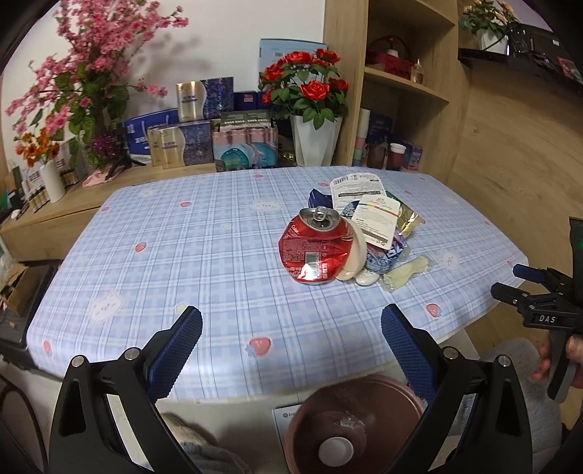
What's the camera depth reading for the surface at <141, 182> (mm)? Tell me briefly. -> Somewhere near 665 mm.
What's the camera depth reading for the surface at <182, 236> (mm)? Tell me briefly. -> Somewhere near 388 mm.
What's the camera depth reading for the surface at <429, 252> (mm)? Tell me briefly. -> Somewhere near 387 mm.
What's the camera depth reading for the surface at <188, 410> (mm)? Tell me briefly. -> Somewhere near 500 mm.
What's the camera depth reading for the surface at <269, 303> (mm)? Tell me briefly. -> Somewhere near 288 mm.
What's the camera depth reading for the surface at <326, 370> (mm)? Tell me briefly. -> Somewhere near 226 mm.
Is the gap between the camera and the surface at <435, 201> smaller than 300 mm? (Y/N) -> N
